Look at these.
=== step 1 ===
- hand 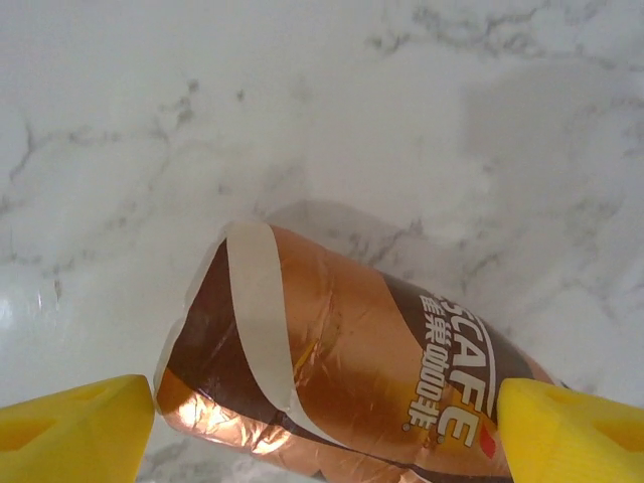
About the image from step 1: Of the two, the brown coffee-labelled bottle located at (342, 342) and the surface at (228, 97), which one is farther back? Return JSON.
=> {"result": "surface at (228, 97)"}
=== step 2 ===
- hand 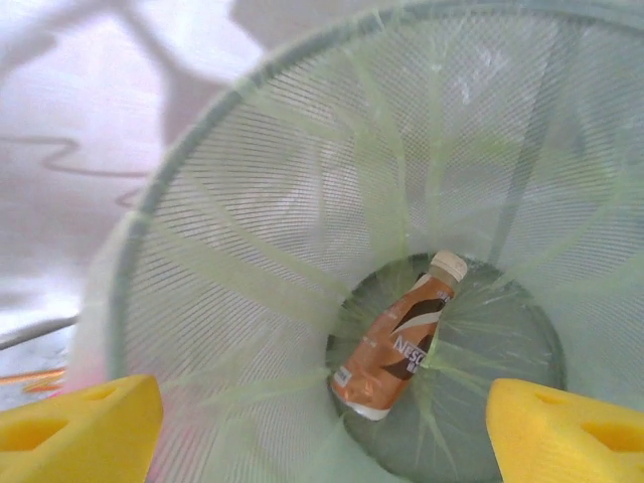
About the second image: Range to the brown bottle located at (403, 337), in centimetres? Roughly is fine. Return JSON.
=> {"result_cm": 34}
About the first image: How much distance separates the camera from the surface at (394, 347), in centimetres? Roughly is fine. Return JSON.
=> {"result_cm": 9}
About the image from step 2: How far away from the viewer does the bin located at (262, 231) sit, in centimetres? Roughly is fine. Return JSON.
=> {"result_cm": 25}
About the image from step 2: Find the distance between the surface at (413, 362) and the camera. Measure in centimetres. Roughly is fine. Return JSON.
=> {"result_cm": 33}
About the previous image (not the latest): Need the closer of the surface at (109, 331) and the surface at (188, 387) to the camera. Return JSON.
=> {"result": "surface at (188, 387)"}
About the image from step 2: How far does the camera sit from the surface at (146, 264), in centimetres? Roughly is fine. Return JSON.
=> {"result_cm": 18}
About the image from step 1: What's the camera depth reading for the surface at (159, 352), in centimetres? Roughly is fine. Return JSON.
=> {"result_cm": 13}
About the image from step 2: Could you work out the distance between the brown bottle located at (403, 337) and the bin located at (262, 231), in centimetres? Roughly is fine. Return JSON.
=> {"result_cm": 16}
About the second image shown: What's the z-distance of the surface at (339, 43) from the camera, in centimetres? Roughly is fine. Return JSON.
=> {"result_cm": 20}
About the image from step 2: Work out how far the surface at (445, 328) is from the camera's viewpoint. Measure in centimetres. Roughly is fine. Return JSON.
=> {"result_cm": 39}
